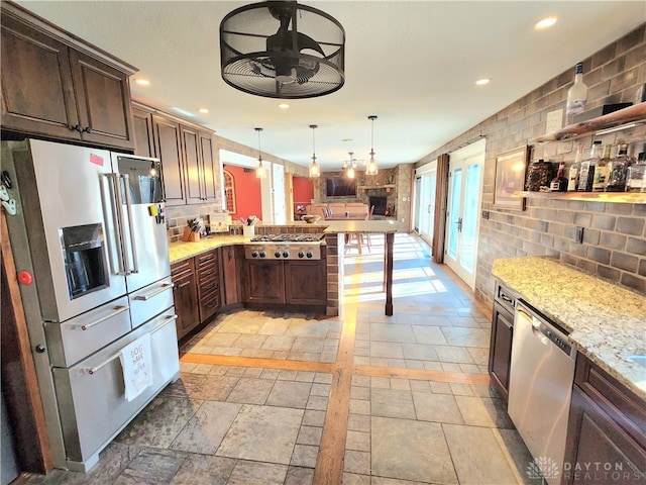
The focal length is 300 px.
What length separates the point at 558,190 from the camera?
6.74 ft

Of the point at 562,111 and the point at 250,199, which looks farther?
the point at 250,199

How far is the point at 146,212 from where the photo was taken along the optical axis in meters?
1.98

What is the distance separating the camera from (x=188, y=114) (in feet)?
10.6

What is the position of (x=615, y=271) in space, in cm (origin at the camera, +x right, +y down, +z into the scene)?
(176, 17, 179)

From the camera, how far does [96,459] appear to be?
166cm

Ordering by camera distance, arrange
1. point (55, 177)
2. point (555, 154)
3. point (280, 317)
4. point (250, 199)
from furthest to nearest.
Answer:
point (250, 199) > point (280, 317) > point (555, 154) > point (55, 177)

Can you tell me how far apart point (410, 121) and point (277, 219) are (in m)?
4.52

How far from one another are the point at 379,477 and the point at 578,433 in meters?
0.94

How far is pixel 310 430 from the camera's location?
6.11 ft

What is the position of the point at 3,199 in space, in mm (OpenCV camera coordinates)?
(-1461, -196, 1358)

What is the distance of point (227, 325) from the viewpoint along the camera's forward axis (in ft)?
10.9

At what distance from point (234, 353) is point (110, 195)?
5.67 ft

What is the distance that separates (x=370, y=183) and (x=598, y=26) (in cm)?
1043

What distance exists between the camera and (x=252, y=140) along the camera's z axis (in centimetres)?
498

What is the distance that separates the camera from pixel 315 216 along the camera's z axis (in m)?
4.21

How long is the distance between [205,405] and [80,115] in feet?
6.53

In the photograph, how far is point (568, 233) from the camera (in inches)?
87.0

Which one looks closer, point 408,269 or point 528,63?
point 528,63

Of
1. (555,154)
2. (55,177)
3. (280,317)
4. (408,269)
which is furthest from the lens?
(408,269)

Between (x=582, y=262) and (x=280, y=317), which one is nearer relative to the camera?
(x=582, y=262)

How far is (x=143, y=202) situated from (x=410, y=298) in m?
3.32

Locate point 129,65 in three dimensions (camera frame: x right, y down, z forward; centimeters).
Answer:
(-125, -115, 193)
